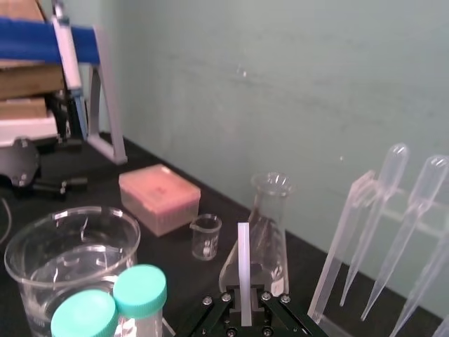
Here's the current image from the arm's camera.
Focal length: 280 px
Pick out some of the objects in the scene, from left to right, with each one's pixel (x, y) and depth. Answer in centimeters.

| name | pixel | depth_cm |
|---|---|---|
| cardboard box | [18, 78] | 145.7 |
| cardboard box | [33, 108] | 148.4 |
| small glass beaker | [56, 257] | 25.2 |
| white micropipette | [60, 22] | 47.6 |
| pink plastic box | [163, 201] | 40.5 |
| small glass beaker | [205, 228] | 39.2 |
| glass Erlenmeyer flask | [269, 268] | 29.4 |
| clear plastic pipette | [392, 170] | 19.6 |
| clear plastic pipette | [407, 315] | 21.6 |
| clear plastic pipette | [431, 176] | 18.0 |
| clear acrylic rack | [432, 221] | 18.6 |

